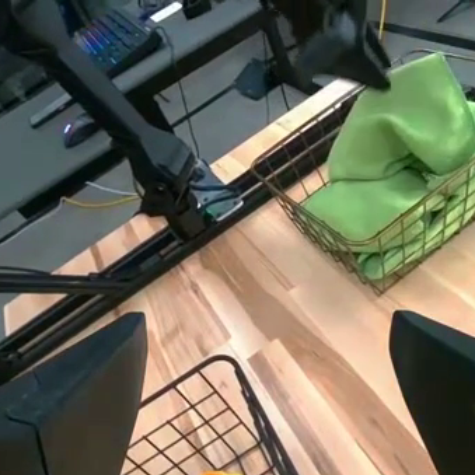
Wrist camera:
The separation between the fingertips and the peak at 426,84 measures 16.1 inches.
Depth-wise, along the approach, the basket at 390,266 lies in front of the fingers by 15.3 inches.
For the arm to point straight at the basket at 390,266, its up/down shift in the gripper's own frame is 5.5 inches down.
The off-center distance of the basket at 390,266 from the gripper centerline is 6.8 inches right.
